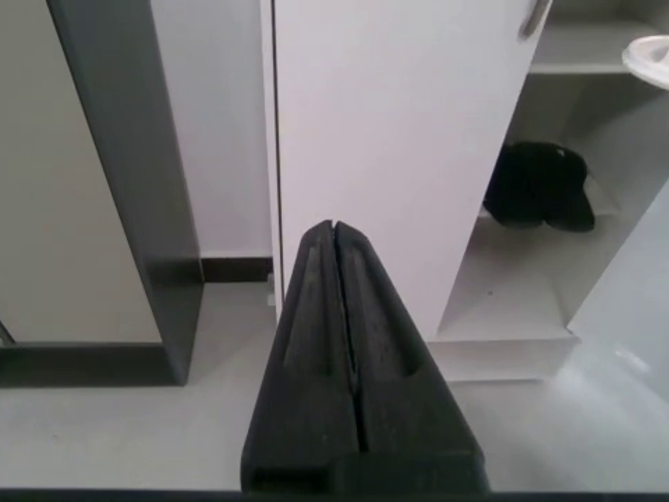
[request] How far does the camera sit from pixel (198, 339) (inches)? Leave out the unit.
[reply] 36.6
[request] camera to pixel (542, 62) distance pls
Give it in inches. Leave out the unit.
[reply] 20.2
[request] Would you say pixel (611, 175) or pixel (149, 81) is farther from the camera?
[reply] pixel (611, 175)
